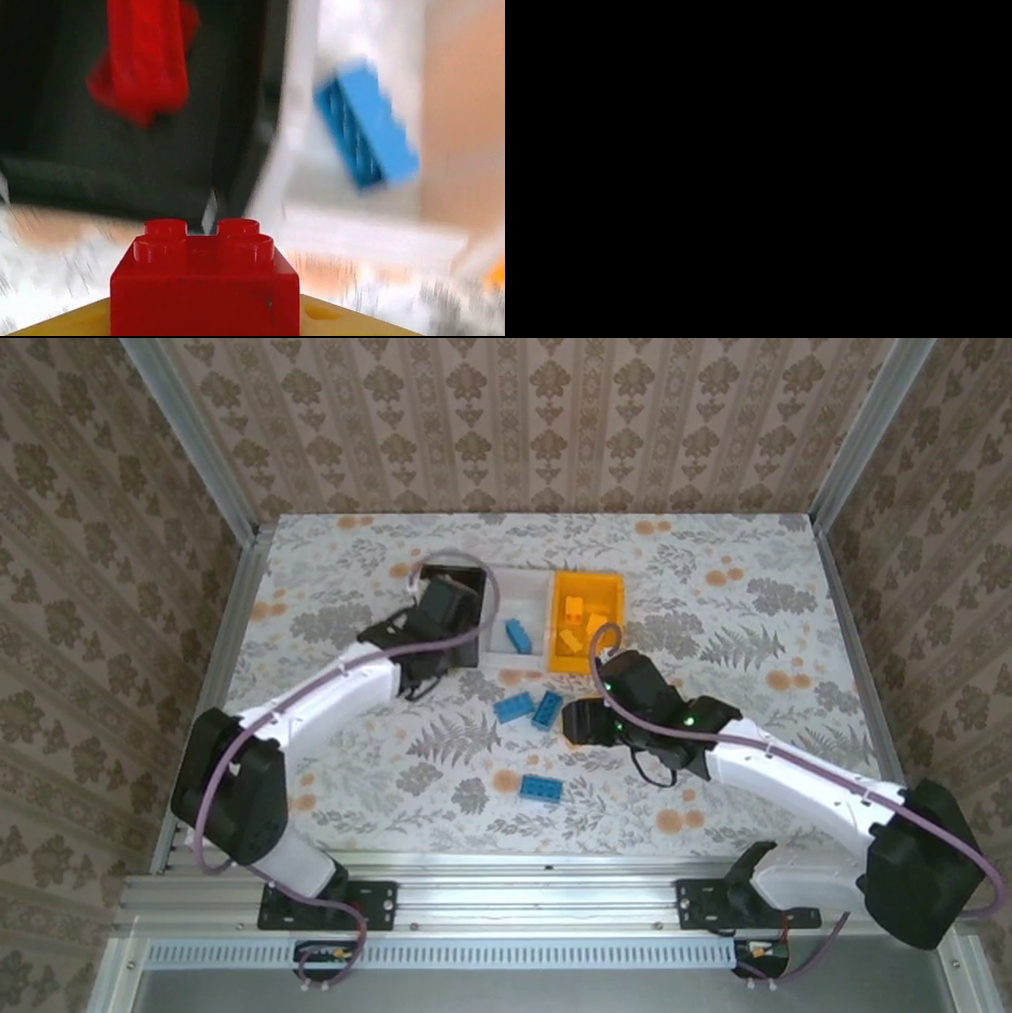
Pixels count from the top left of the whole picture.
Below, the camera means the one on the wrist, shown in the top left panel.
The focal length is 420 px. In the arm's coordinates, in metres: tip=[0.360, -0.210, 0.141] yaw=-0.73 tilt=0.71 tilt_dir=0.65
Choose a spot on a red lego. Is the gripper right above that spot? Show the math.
Red lego: pixel (205, 291)
Where the gripper would land: (203, 314)
Offset right in the image ≈ -0.004 m
Offset up in the image ≈ 0.006 m
Image right, in the arm's axes = (cos(yaw), sin(yaw)) = (cos(-0.73), sin(-0.73)) = (0.745, -0.667)
Image up, in the arm's axes = (-sin(yaw), cos(yaw)) = (0.667, 0.745)
Move = offset right × image right + offset up × image up = -0.004 × (0.745, -0.667) + 0.006 × (0.667, 0.745) = (0.001, 0.007) m
Goal = tip + move = (0.360, -0.210) + (0.001, 0.007) = (0.361, -0.203) m
Distance to move = √(0.001² + 0.007²) = 0.007 m
Lined up (within 0.02 m)? 0.007 < 0.02, so yes
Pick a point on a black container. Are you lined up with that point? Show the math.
Black container: pixel (64, 132)
Where the gripper would land: (203, 314)
Offset right in the image ≈ -0.054 m
Offset up in the image ≈ 0.079 m
Image right, in the arm's axes = (cos(yaw), sin(yaw)) = (cos(-0.73), sin(-0.73)) = (0.745, -0.667)
Image up, in the arm's axes = (-sin(yaw), cos(yaw)) = (0.667, 0.745)
Move = offset right × image right + offset up × image up = -0.054 × (0.745, -0.667) + 0.079 × (0.667, 0.745) = (0.012, 0.095) m
Goal = tip + move = (0.360, -0.210) + (0.012, 0.095) = (0.372, -0.115) m
Distance to move = √(0.012² + 0.095²) = 0.096 m
Lined up (within 0.02 m)? 0.096 ≥ 0.02, so no
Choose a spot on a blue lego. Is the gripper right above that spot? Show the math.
Blue lego: pixel (366, 123)
Where the gripper would land: (203, 314)
Offset right in the image ≈ 0.098 m
Offset up in the image ≈ 0.078 m
Image right, in the arm's axes = (cos(yaw), sin(yaw)) = (cos(-0.73), sin(-0.73)) = (0.745, -0.667)
Image up, in the arm's axes = (-sin(yaw), cos(yaw)) = (0.667, 0.745)
Move = offset right × image right + offset up × image up = 0.098 × (0.745, -0.667) + 0.078 × (0.667, 0.745) = (0.125, -0.007) m
Goal = tip + move = (0.360, -0.210) + (0.125, -0.007) = (0.485, -0.217) m
Distance to move = √(0.125² + (-0.007)²) = 0.125 m
Lined up (within 0.02 m)? 0.125 ≥ 0.02, so no
